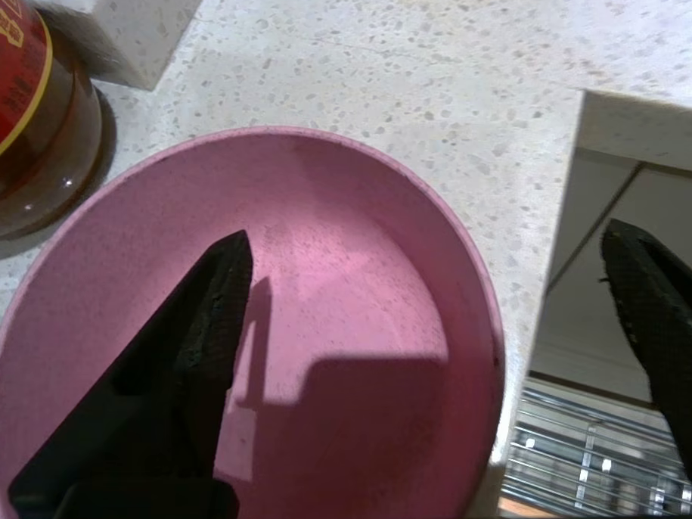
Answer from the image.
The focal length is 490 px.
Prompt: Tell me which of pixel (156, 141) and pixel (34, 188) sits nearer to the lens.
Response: Pixel (34, 188).

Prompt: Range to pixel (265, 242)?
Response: 18.5 cm.

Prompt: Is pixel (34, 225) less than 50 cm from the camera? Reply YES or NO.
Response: YES.

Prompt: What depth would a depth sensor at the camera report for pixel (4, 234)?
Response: 19.4 cm.

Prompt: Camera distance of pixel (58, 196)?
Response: 19.5 cm.

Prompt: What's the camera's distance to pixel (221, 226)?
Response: 18.0 cm.

